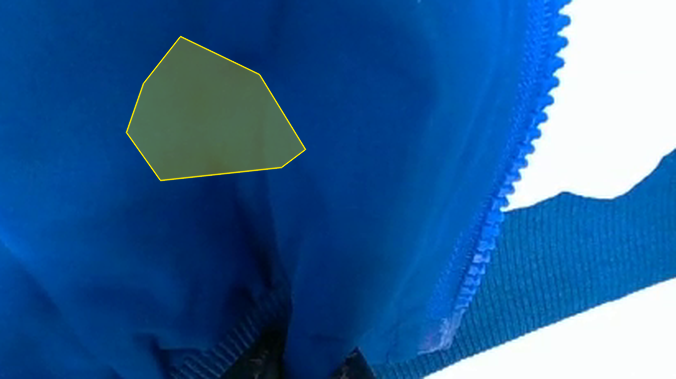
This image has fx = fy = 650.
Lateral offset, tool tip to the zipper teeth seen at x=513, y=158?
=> Right: 4.3 cm
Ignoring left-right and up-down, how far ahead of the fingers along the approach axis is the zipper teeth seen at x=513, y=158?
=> 2.2 cm
